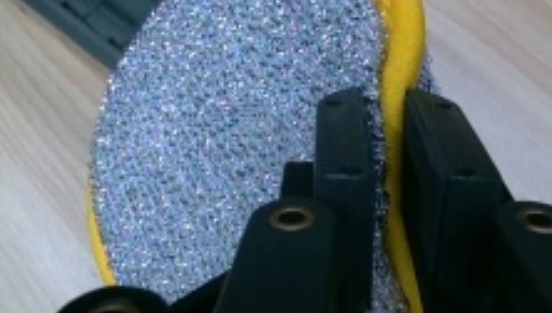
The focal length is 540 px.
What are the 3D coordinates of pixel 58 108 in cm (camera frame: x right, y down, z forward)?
(-12.3, -2.9, 32.4)

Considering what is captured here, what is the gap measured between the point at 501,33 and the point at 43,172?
0.894 feet

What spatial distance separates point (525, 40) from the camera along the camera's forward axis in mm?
300

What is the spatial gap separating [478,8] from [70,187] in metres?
0.255

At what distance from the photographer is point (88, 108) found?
0.321 metres

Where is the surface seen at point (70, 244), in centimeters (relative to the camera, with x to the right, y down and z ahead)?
(-10.7, 4.6, 30.5)

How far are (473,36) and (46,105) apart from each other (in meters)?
0.252

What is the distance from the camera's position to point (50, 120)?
323 millimetres

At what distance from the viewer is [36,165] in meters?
0.318

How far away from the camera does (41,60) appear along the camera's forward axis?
13.10 inches

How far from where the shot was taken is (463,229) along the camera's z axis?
0.076m

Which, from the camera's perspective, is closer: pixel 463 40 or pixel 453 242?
pixel 453 242

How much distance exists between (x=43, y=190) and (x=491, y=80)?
0.844 feet

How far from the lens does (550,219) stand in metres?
0.070

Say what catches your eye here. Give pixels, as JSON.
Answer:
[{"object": "sponge", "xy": [242, 117]}]

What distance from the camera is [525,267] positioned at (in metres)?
0.062
